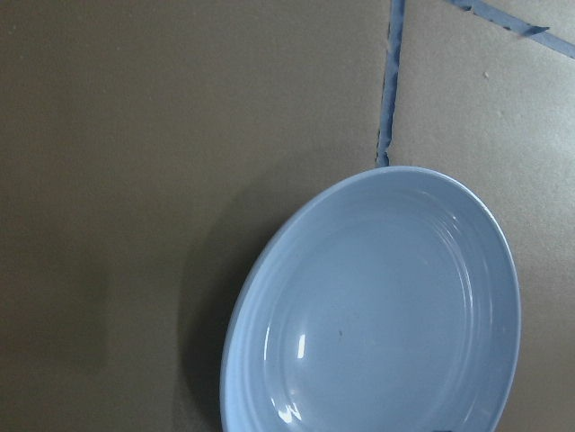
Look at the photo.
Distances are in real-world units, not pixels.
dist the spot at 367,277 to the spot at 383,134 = 8.4 cm
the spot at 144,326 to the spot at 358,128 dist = 15.2 cm
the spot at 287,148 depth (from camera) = 21.7 cm
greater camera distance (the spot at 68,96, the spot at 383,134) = the spot at 383,134
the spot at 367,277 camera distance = 24.0 cm
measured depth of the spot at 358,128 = 23.6 cm
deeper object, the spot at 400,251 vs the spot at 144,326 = the spot at 400,251
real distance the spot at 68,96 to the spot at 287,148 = 10.1 cm
